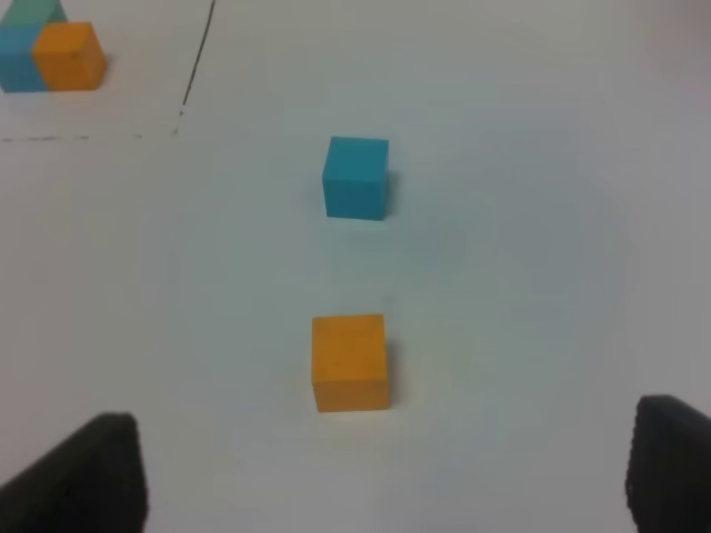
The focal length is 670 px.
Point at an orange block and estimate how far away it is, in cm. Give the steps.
Position in the image: (349, 358)
Opposite edges: (347, 316), (352, 410)
Span in pixels = sqrt((352 - 347)**2 + (410 - 316)**2) = 94 px
Physical span ~ 5.2 cm
Depth = focal length * physical span / span in pixels = 670 * 5.2 / 94 = 37.1 cm
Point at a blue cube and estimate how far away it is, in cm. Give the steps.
Position in the image: (357, 161)
Opposite edges: (353, 217), (357, 138)
Span in pixels = sqrt((357 - 353)**2 + (217 - 138)**2) = 79 px
Physical span ~ 5.4 cm
Depth = focal length * physical span / span in pixels = 670 * 5.4 / 79 = 45.8 cm
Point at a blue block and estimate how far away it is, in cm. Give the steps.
Position in the image: (20, 77)
Opposite edges: (23, 26), (23, 91)
Span in pixels = 91 - 26 = 65 px
Physical span ~ 5.2 cm
Depth = focal length * physical span / span in pixels = 670 * 5.2 / 65 = 53.6 cm
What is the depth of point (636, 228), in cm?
46.8
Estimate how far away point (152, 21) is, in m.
0.628
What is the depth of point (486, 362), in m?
0.401
